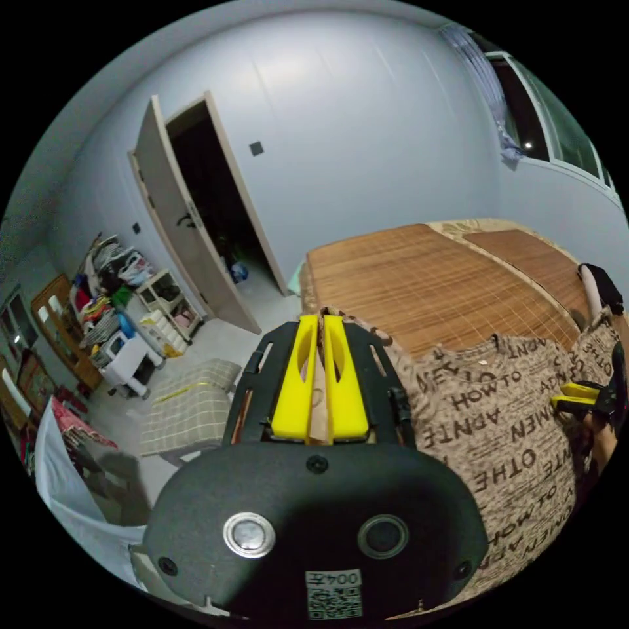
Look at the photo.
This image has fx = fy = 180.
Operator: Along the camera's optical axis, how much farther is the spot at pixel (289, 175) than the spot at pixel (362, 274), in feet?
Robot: Measured from the camera, the spot at pixel (289, 175) sits behind the spot at pixel (362, 274) by 1.7 ft.
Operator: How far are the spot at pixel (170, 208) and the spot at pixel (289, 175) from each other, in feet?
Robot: The vector from the spot at pixel (170, 208) to the spot at pixel (289, 175) has a length of 3.6 ft.
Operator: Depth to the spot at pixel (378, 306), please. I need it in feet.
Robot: Measured from the camera, the spot at pixel (378, 306) is 1.9 ft away.
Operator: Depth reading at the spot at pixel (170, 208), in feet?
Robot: As far as I can tell, the spot at pixel (170, 208) is 3.7 ft from the camera.
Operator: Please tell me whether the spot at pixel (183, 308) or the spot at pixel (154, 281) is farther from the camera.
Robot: Checking the spot at pixel (183, 308) against the spot at pixel (154, 281), the farther from the camera turns out to be the spot at pixel (183, 308).
